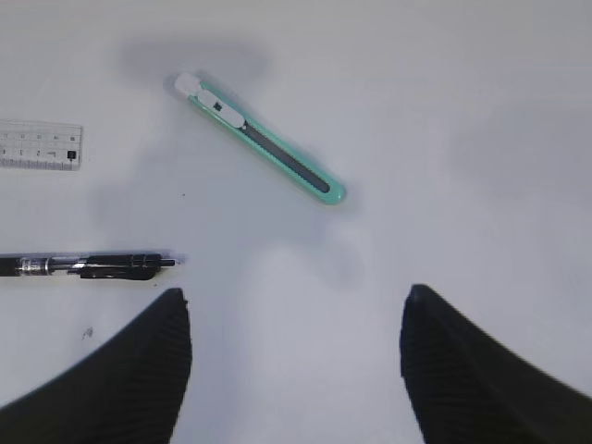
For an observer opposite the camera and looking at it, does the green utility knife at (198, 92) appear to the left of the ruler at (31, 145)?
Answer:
yes
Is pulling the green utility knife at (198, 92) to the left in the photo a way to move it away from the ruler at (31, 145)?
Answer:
no
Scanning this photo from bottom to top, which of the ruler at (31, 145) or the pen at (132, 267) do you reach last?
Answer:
the ruler
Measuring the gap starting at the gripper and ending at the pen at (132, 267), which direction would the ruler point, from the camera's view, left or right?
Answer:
left
